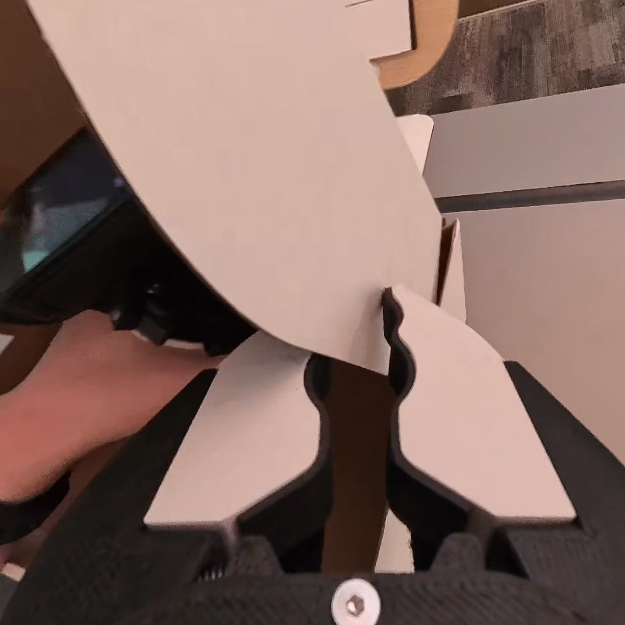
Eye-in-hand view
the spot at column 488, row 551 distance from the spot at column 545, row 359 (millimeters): 246
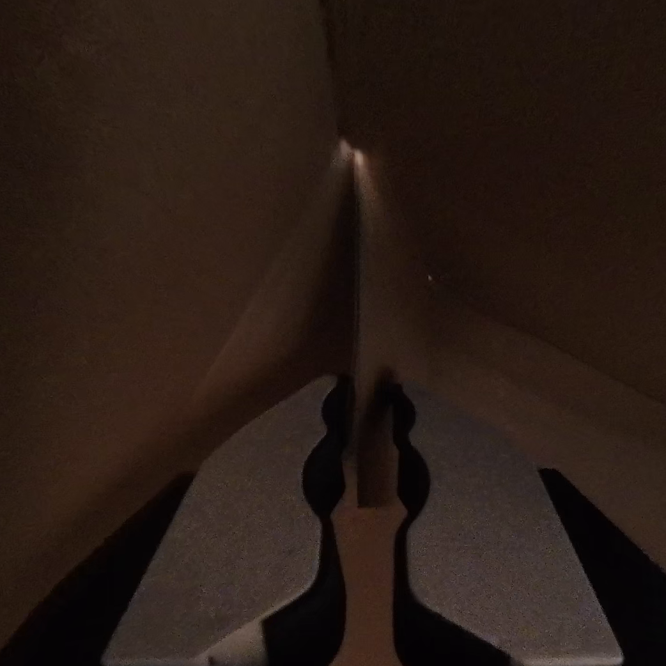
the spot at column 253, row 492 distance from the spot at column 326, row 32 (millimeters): 73
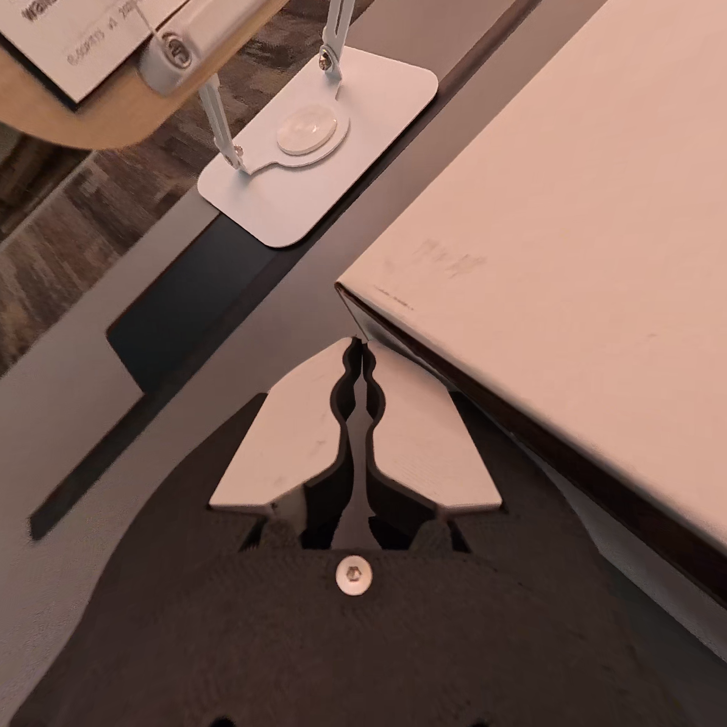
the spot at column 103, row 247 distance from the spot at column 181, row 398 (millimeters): 1844
